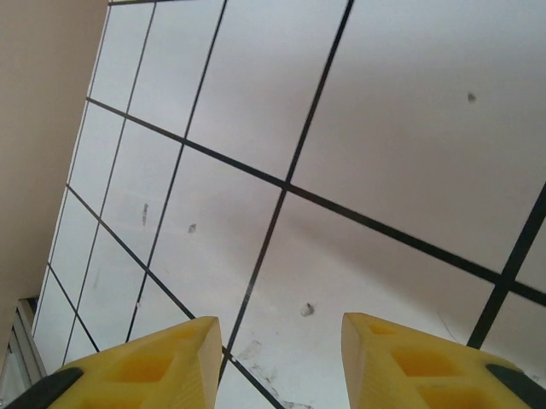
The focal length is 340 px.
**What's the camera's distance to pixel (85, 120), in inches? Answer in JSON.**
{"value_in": 14.3}

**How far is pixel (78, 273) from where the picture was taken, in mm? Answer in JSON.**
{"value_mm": 336}

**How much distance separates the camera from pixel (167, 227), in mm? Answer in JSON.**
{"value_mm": 239}

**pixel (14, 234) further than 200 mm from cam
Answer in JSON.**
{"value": true}

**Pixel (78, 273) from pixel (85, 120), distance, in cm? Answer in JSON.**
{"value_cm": 16.4}

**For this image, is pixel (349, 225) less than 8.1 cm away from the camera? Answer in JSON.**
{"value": false}

